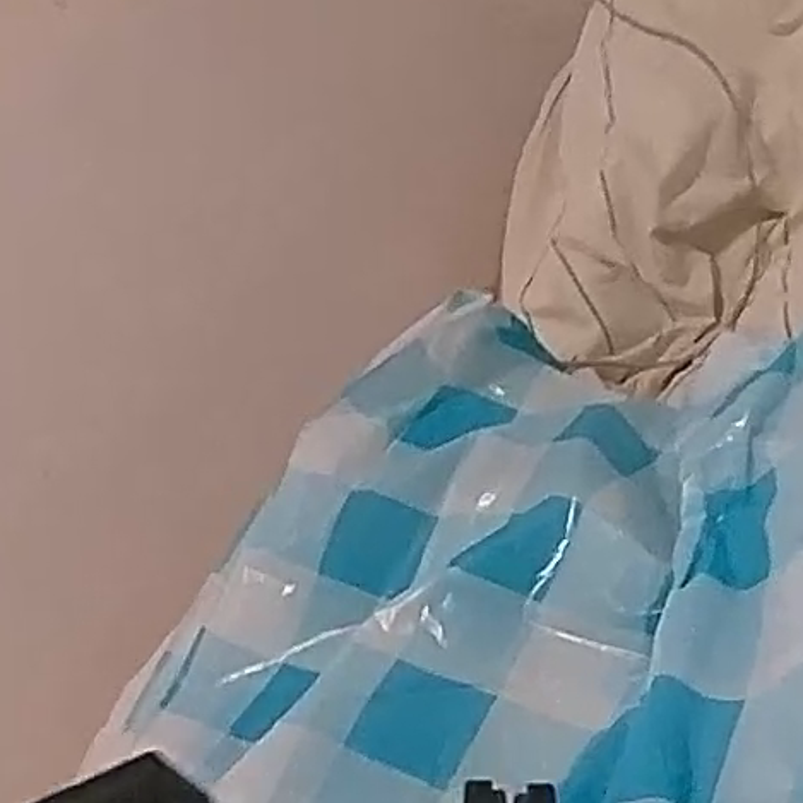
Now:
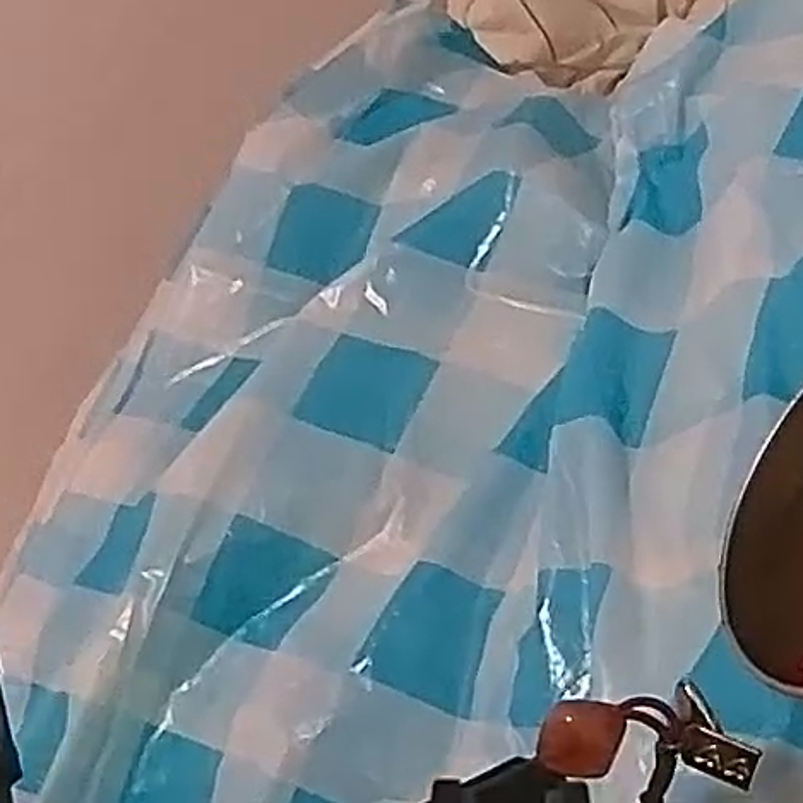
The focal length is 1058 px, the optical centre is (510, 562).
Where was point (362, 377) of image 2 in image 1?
[416, 708]
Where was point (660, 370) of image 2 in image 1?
[725, 742]
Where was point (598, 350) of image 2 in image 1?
[663, 721]
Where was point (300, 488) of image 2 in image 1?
out of view
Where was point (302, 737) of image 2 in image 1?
out of view
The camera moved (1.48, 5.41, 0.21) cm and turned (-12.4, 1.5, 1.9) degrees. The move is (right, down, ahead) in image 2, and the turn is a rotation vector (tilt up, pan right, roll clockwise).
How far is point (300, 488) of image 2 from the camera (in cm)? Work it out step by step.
Same point in image 1: out of view, so can't triangulate
Estimated depth: about 49.8 cm
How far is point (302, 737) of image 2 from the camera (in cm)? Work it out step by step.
Same point in image 1: out of view, so can't triangulate
Estimated depth: about 42.9 cm
